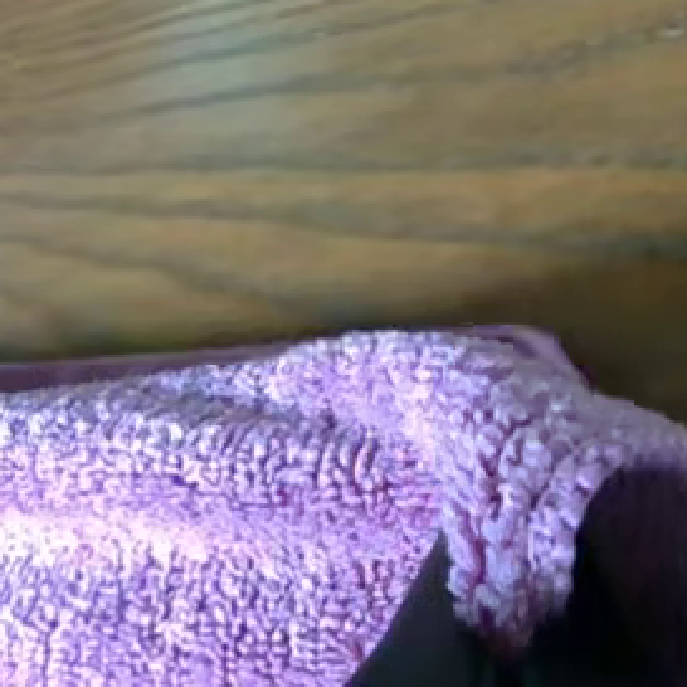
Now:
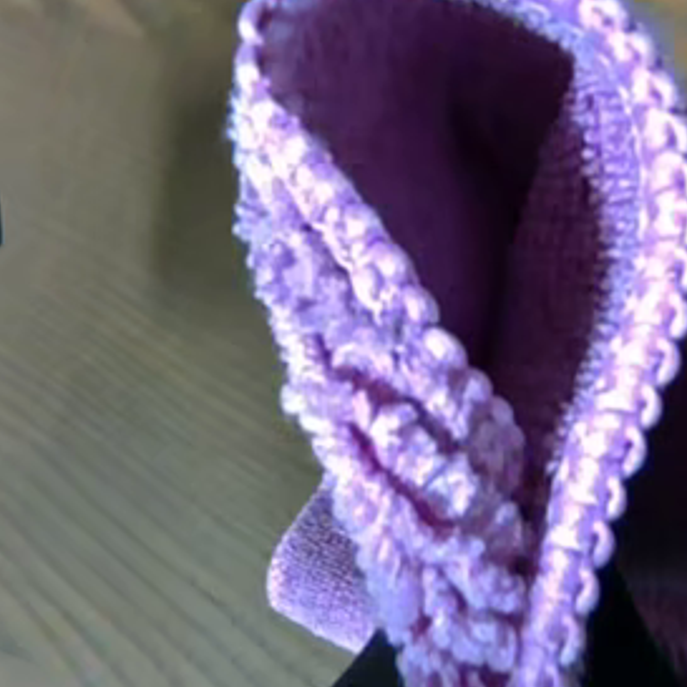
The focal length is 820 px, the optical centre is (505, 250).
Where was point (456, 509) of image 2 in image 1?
moved
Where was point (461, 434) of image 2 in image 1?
moved
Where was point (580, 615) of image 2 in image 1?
on the gripper
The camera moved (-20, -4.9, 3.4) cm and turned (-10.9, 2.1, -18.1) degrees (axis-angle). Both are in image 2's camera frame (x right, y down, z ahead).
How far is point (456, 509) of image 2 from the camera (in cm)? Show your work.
In image 1: it moved, so can't triangulate
Estimated depth ≈ 6.5 cm
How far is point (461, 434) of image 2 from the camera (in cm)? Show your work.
In image 1: it moved, so can't triangulate
Estimated depth ≈ 6.7 cm
